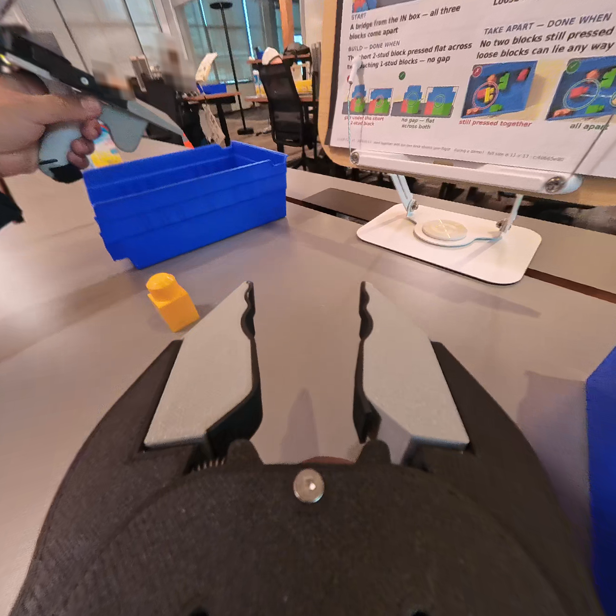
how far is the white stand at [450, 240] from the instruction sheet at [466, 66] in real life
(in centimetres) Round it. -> 19 cm
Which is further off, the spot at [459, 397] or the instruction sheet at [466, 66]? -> the instruction sheet at [466, 66]
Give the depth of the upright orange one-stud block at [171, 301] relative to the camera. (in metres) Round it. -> 0.26 m
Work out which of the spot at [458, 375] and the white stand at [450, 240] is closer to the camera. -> the spot at [458, 375]
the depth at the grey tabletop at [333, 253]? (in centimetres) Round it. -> 38 cm
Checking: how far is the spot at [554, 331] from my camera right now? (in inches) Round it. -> 10 in
